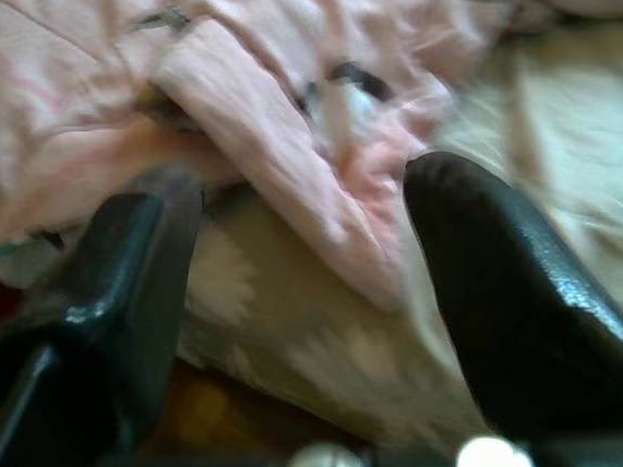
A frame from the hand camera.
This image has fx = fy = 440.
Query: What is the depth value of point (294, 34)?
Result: 9.8 inches
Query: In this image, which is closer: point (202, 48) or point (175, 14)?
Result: Point (202, 48)
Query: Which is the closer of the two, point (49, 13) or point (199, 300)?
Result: Point (199, 300)
